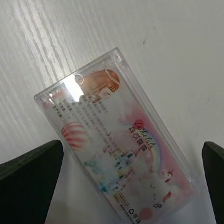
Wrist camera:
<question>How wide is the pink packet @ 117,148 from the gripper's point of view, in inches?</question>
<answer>2.5 inches</answer>
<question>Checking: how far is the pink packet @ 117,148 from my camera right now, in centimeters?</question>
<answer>16.2 centimeters</answer>
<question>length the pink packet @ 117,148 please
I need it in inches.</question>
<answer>4.5 inches</answer>
